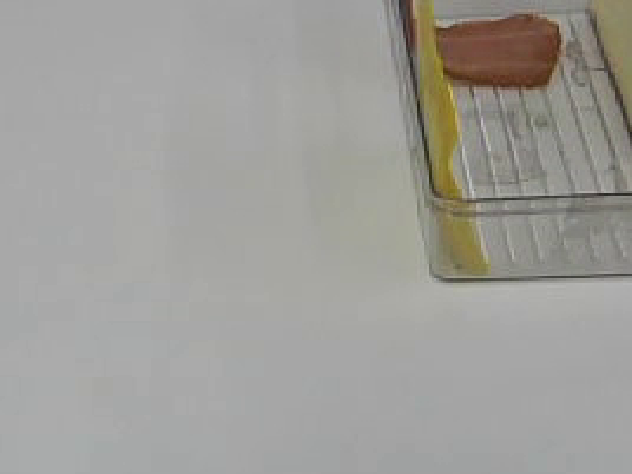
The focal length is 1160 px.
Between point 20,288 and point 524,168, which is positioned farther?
point 524,168

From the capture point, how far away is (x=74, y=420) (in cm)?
42.2

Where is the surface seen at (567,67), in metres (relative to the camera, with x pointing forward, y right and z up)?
(0.570, 0.118, 0.080)

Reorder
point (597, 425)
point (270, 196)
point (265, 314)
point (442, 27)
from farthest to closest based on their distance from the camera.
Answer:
point (442, 27), point (270, 196), point (265, 314), point (597, 425)

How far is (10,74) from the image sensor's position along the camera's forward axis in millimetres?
560

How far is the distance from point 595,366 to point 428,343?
62 millimetres

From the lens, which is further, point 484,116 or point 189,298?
point 484,116

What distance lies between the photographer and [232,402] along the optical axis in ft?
1.412

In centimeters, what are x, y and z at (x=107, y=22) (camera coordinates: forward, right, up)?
(59.1, -10.6, 10.9)

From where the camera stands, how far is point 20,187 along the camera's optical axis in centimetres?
50.7

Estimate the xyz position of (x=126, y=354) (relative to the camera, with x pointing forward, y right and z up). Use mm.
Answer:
(445, -73, -46)

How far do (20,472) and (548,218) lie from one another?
0.220 m

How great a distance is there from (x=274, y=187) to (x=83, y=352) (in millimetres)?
118

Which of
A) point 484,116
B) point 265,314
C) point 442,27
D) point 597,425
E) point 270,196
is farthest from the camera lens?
point 442,27

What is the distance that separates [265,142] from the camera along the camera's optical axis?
0.531 metres

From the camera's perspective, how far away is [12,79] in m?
0.558

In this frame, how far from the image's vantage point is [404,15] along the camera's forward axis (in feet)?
1.719

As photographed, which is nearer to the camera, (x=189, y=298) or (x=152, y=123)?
(x=189, y=298)

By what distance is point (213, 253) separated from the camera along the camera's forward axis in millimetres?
483

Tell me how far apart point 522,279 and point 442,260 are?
3.3 cm

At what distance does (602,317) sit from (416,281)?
0.073 meters

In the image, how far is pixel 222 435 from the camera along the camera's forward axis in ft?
1.378

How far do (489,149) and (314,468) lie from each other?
186mm
